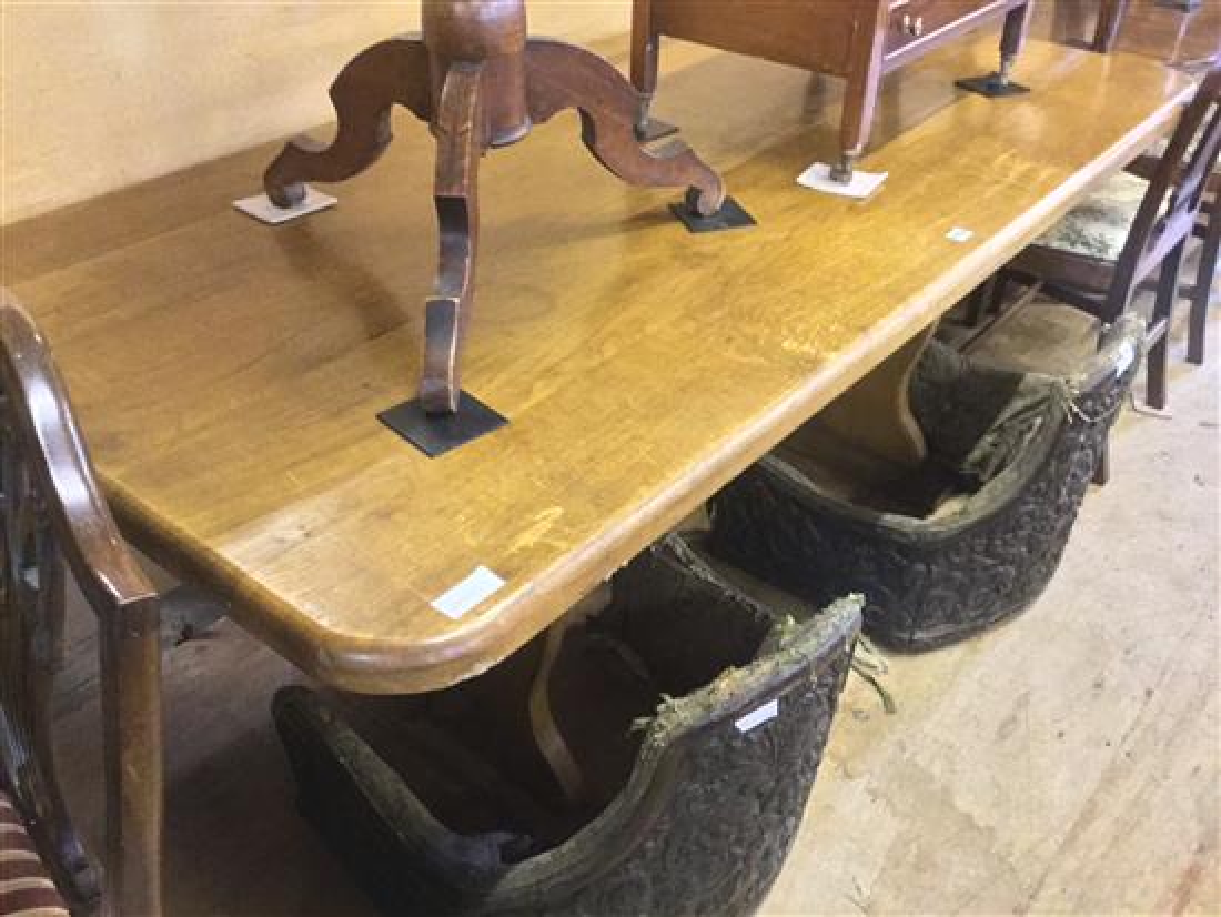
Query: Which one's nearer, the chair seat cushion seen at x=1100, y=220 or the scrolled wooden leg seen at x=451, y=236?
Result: scrolled wooden leg
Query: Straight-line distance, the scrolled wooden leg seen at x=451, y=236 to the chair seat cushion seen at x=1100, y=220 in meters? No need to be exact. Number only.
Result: 1.9
